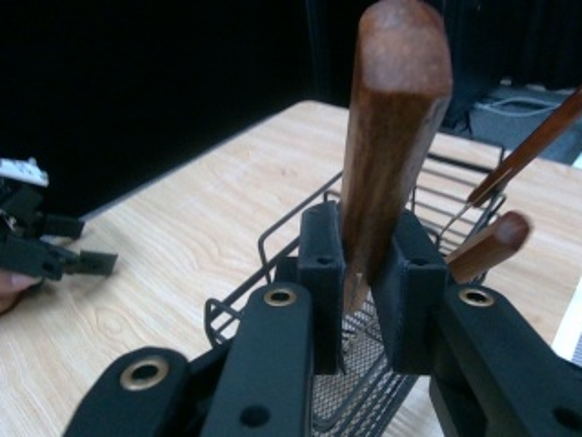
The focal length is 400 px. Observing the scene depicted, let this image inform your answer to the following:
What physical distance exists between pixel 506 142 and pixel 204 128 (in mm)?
1239

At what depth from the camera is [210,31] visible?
112.3 cm

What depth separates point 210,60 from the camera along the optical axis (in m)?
1.155

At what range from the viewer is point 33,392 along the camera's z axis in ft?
1.105

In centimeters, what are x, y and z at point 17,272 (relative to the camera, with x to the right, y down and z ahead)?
(-24.4, 4.8, 36.7)

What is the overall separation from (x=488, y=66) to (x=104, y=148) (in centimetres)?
171.9

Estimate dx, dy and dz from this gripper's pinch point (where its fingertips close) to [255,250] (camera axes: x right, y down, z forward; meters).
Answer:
(-0.053, 0.028, 0.318)

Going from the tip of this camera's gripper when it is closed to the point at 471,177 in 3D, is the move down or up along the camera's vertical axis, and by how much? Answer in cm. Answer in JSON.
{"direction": "up", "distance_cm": 5.7}

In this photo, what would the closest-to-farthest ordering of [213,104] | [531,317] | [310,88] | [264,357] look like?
[264,357] < [531,317] < [213,104] < [310,88]

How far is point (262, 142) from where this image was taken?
0.623m

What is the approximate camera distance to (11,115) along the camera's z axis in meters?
0.837

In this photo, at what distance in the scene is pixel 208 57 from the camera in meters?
1.147

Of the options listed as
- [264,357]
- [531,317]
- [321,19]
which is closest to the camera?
[264,357]

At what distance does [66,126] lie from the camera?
0.920m

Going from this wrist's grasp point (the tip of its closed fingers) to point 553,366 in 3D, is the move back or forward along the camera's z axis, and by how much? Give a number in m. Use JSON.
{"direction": "back", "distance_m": 0.060}

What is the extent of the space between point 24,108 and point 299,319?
99.0 cm

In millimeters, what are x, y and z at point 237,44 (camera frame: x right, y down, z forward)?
(-161, -528, 1210)

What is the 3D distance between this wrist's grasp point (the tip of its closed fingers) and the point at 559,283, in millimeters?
318

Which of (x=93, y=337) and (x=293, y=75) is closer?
(x=93, y=337)

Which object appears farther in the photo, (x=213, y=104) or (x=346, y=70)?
(x=346, y=70)

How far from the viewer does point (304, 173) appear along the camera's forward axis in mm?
533

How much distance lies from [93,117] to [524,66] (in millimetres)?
1984

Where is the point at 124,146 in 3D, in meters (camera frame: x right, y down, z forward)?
(-0.425, -0.185, 1.041)

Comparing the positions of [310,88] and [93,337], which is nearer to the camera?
[93,337]

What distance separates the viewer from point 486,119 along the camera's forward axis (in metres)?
1.797

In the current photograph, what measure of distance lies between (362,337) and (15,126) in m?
0.869

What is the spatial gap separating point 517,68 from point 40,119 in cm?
209.8
